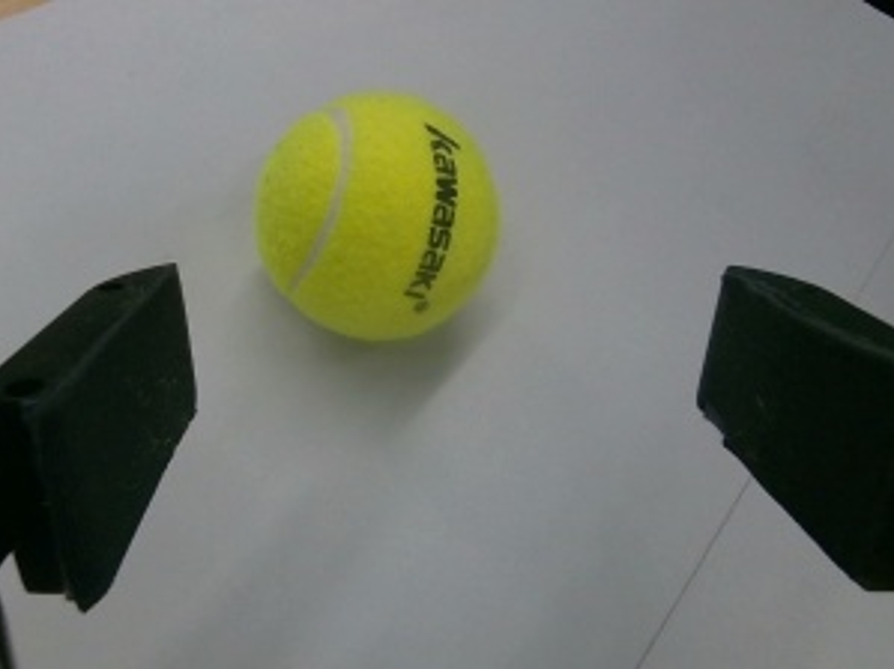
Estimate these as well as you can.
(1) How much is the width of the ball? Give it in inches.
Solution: A gripper closing on the ball needs an opening of about 2.4 inches.
